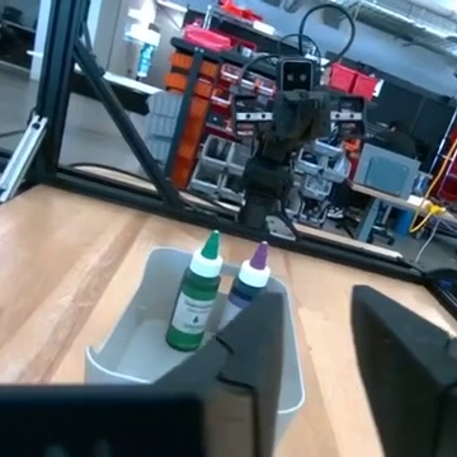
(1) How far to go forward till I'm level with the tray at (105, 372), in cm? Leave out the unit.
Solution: 9.1
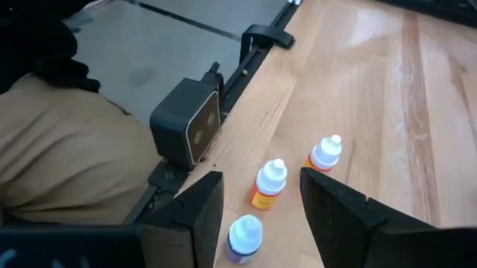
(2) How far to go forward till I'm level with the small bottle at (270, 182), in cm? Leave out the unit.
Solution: 2.7
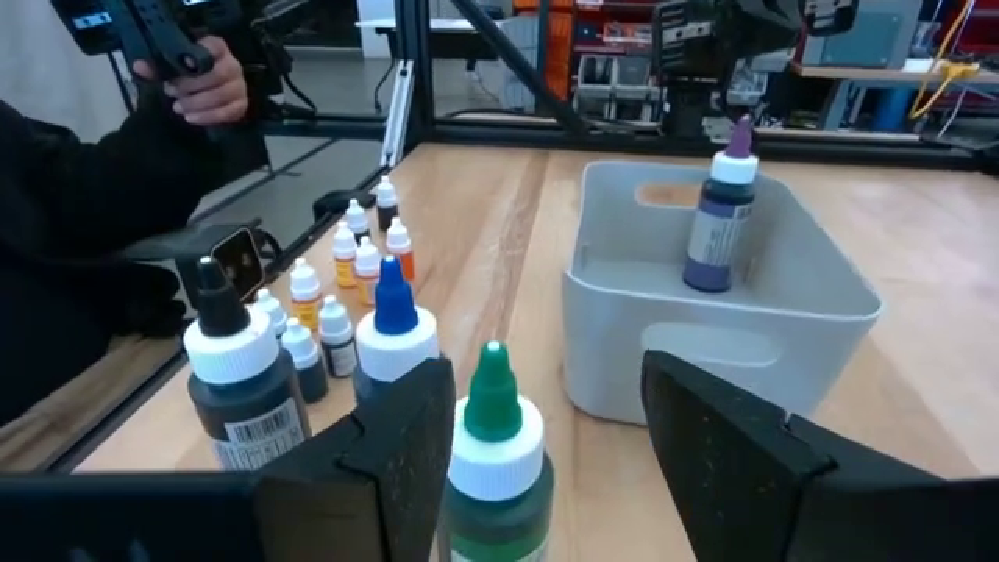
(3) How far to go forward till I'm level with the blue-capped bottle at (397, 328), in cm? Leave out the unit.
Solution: 5.5
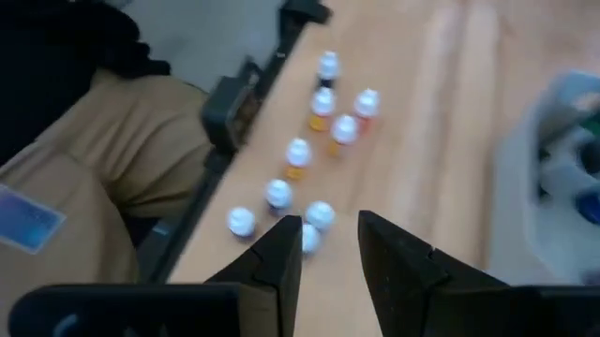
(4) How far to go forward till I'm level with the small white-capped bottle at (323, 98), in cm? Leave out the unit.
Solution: 16.9
